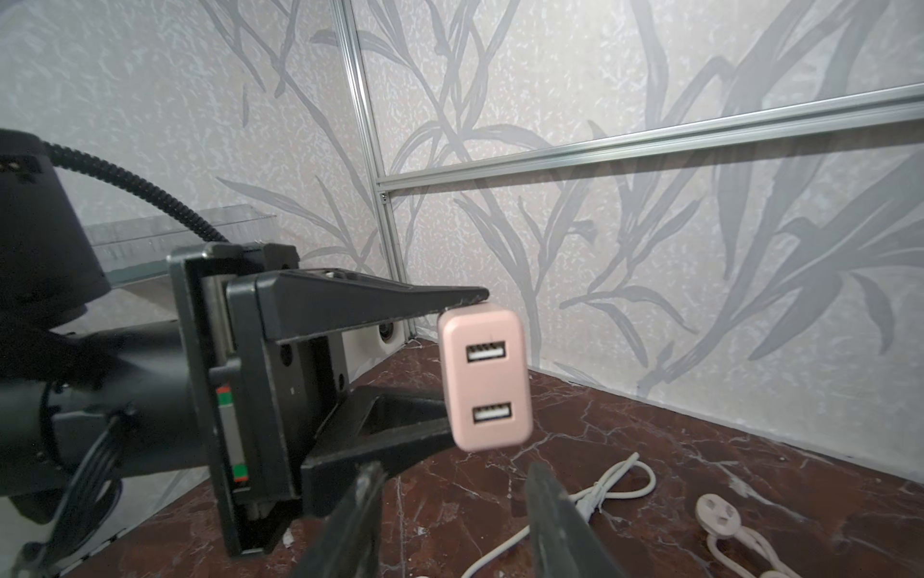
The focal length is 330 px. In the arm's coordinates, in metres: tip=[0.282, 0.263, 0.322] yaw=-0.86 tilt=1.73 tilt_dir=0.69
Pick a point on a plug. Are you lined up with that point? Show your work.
Plug: at (485, 381)
Spot straight below the gripper: below the image
Error right in the image ~ 0.015 m
Error up in the image ~ 0.012 m
Image right, in the arm's axes = (cos(yaw), sin(yaw)) = (cos(-0.86), sin(-0.86)) = (0.652, -0.758)
Image up, in the arm's axes = (-sin(yaw), cos(yaw)) = (0.758, 0.652)
Move = error right * image right + error up * image up = 0.015 * (0.652, -0.758) + 0.012 * (0.758, 0.652) = (0.019, -0.004) m
New position = tip + move = (0.282, 0.263) + (0.019, -0.004) = (0.301, 0.259) m
Distance to move = sqrt(0.019**2 + (-0.004)**2) = 0.019 m
Lined up (within 0.02 m)? 0.019 < 0.02, so yes
